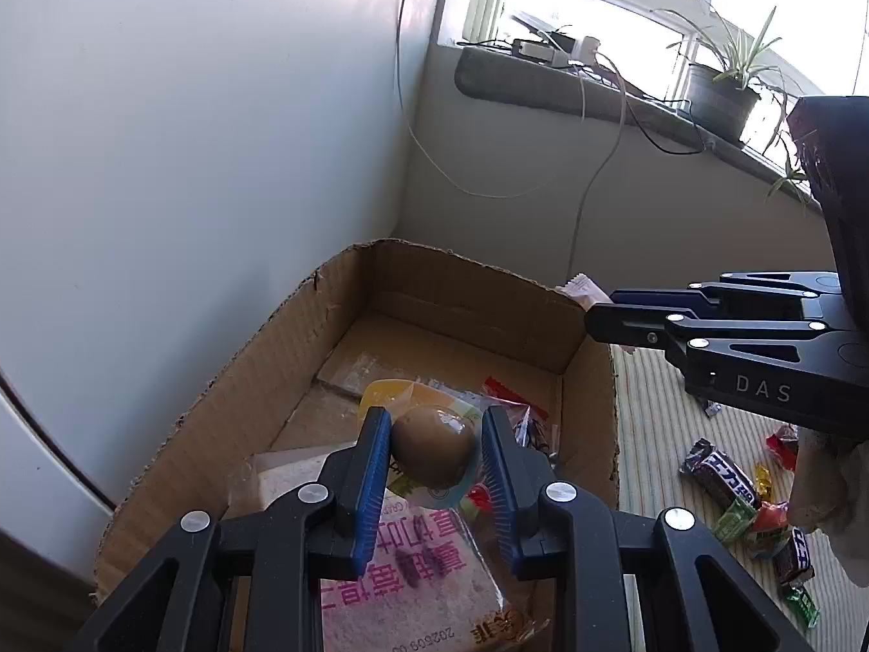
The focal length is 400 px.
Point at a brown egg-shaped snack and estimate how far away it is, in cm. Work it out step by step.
Position in the image: (431, 441)
Opposite edges: (392, 427), (468, 463)
Size in the image = sqrt((468 - 392)^2 + (463 - 427)^2) = 84 px
Physical size: about 2.5 cm
Depth = focal length * physical size / size in the image = 400 * 2.5 / 84 = 11.9 cm
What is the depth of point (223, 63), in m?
0.138
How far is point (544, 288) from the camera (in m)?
0.249
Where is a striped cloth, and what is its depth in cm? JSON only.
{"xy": [660, 418], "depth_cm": 26.1}
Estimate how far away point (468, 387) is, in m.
0.253
